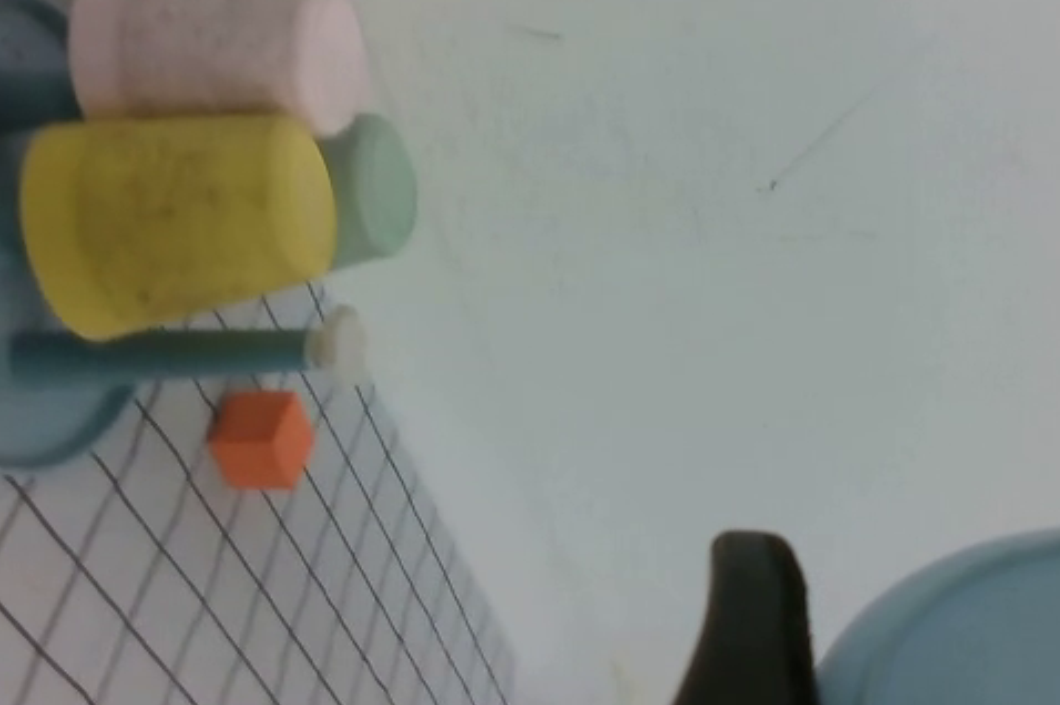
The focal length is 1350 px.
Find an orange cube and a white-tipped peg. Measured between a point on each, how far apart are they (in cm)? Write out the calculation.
Orange cube: at (260, 440), depth ≈ 72.0 cm
White-tipped peg: at (211, 344), depth ≈ 56.1 cm
Difference across the image ≈ 6.1 cm
Depth difference = 72.0 − 56.1 = 15.9 cm
Distance = √(difference across the image² + depth difference²) = √(6.1² + 15.9²) = 17.0 cm
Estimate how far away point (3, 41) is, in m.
0.594
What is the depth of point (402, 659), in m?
0.952
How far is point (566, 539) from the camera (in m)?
1.019
